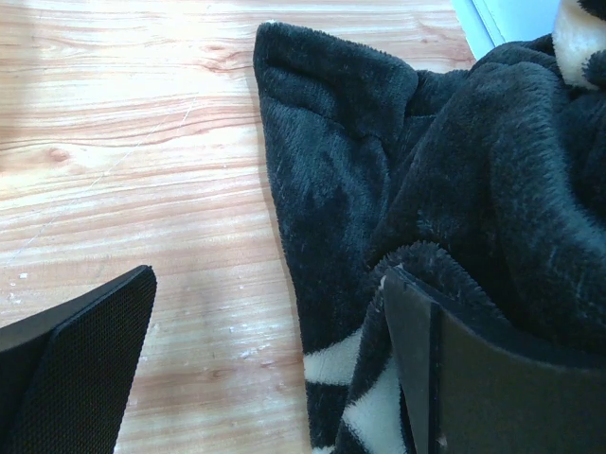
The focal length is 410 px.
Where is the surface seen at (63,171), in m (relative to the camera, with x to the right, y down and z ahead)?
(-0.114, -0.026, 0.188)

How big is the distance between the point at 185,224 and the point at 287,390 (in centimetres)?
8.9

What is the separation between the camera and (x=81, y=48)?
21.4 cm

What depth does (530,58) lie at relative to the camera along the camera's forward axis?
0.155 m

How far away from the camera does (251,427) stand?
16.8cm

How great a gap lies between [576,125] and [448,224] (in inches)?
1.73

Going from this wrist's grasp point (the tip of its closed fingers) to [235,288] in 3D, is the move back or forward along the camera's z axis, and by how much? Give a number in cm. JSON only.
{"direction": "forward", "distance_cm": 3.8}

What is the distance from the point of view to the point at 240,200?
0.203 meters

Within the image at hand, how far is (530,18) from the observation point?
0.308 meters

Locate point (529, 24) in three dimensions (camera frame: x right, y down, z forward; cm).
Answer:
(16.7, -15.0, 30.4)

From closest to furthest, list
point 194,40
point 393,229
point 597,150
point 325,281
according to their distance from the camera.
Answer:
point 597,150, point 393,229, point 325,281, point 194,40

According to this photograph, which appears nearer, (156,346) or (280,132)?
(156,346)

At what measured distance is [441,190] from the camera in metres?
0.141

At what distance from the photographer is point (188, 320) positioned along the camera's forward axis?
17.7 cm

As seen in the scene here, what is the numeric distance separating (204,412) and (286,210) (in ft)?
0.309

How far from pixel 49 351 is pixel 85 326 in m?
0.015

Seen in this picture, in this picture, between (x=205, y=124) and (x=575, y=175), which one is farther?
(x=205, y=124)

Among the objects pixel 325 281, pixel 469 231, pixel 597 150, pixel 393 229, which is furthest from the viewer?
pixel 325 281

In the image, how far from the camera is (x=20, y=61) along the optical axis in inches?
8.01

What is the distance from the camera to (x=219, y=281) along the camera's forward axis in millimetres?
186

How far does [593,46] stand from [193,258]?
169mm

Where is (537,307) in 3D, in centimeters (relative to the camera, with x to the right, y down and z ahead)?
(5.7, 2.0, 10.1)

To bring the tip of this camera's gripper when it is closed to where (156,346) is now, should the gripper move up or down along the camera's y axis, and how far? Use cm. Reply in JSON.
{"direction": "down", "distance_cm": 3.2}

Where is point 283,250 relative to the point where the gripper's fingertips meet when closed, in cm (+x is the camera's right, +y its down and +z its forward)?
(0.3, -0.8, 4.4)

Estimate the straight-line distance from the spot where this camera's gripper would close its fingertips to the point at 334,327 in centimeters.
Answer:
4.2

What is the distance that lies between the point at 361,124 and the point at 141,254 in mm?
126

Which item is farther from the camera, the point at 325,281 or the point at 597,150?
the point at 325,281
